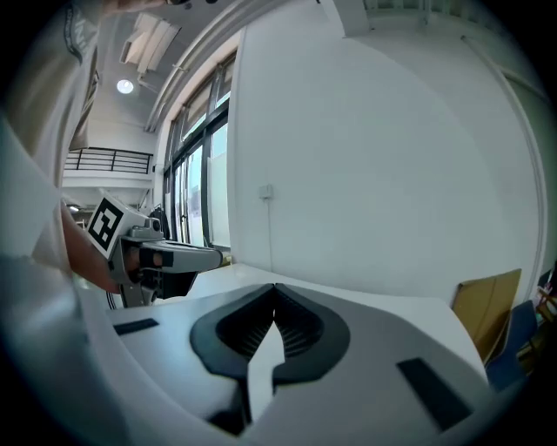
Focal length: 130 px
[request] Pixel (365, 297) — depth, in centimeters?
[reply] 40.0 cm
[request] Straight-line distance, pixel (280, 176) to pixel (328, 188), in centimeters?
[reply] 28.6 cm
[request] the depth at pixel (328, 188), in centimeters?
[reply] 60.0 cm
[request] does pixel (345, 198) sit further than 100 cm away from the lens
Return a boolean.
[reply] False
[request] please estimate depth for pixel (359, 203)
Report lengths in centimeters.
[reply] 52.7 cm
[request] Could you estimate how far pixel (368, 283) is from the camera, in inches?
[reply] 20.1 in
